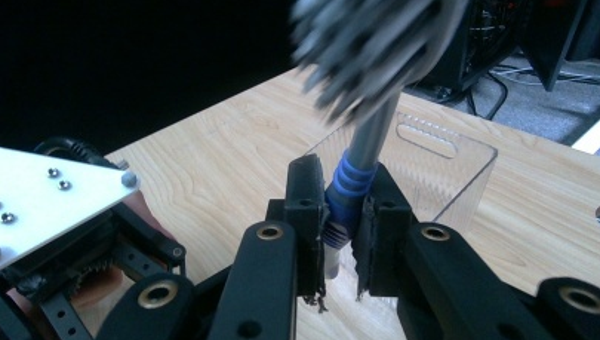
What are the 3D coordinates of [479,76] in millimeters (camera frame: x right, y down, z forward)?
(896, -467, 1593)

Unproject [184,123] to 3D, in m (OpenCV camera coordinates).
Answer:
(-0.197, -0.079, 0.550)

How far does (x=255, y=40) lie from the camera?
959mm

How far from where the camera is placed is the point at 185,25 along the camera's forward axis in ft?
2.700

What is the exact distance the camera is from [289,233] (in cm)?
7.1

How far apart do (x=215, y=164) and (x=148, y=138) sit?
0.161 metres

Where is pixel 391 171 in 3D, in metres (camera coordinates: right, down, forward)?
(0.085, 0.001, 0.299)

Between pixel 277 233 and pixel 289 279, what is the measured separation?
0.050 ft

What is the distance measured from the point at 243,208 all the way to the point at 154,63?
0.619 metres

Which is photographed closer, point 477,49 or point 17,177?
point 17,177

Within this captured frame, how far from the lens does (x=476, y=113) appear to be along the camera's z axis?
149.6 centimetres

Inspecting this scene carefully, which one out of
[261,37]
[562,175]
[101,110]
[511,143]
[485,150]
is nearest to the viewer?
[485,150]

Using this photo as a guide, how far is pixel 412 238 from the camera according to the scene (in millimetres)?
70

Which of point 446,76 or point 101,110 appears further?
point 446,76

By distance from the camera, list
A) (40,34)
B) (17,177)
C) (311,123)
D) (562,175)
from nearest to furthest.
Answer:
(17,177) < (562,175) < (311,123) < (40,34)

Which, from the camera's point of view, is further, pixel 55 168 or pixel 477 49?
pixel 477 49

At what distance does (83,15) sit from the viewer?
0.692 metres

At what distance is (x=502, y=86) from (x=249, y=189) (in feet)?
5.592

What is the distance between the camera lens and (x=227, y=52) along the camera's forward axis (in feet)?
3.003

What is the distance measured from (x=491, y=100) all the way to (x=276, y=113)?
145.4cm

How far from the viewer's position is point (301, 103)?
0.548m

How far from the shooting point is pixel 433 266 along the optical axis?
0.061 m
